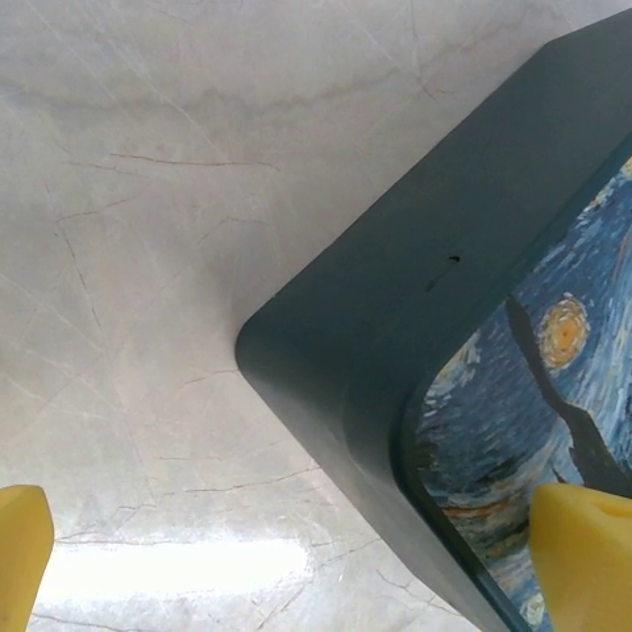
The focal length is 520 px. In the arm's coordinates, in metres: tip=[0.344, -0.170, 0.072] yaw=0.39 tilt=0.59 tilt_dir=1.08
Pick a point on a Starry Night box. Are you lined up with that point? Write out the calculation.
Starry Night box: at (498, 336)
Going straight down, the gripper lands at: (191, 430)
Error right in the image ≈ 0.028 m
Error up in the image ≈ 0.033 m
Image right, in the arm's axes = (cos(yaw), sin(yaw)) = (cos(0.39), sin(0.39)) = (0.925, 0.380)
Image up, in the arm's axes = (-sin(yaw), cos(yaw)) = (-0.380, 0.925)
Move = error right * image right + error up * image up = 0.028 * (0.925, 0.380) + 0.033 * (-0.380, 0.925) = (0.013, 0.041) m
New position = tip + move = (0.344, -0.170) + (0.013, 0.041) = (0.357, -0.129) m
Length of the move = sqrt(0.013^2 + 0.041^2) = 0.043 m
Lined up (within 0.02 m)? 0.043 >= 0.02, so no
